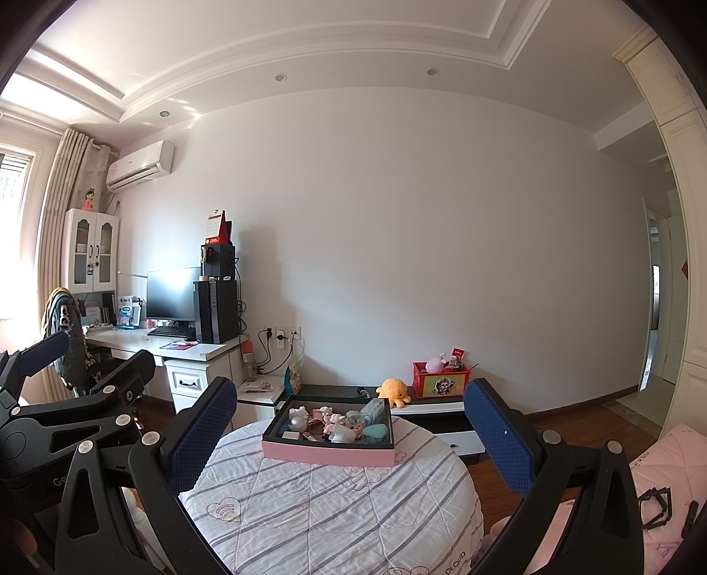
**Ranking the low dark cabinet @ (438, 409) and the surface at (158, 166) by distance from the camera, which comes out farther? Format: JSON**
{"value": "surface at (158, 166)"}

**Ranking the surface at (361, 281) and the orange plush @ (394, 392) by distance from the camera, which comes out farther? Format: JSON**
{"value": "surface at (361, 281)"}

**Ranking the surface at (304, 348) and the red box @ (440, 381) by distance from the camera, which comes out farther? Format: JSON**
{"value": "surface at (304, 348)"}

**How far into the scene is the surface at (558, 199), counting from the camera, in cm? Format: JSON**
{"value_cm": 156.6}

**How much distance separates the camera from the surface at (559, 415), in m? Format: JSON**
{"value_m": 1.628}

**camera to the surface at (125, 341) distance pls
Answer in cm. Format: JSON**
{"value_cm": 135.2}

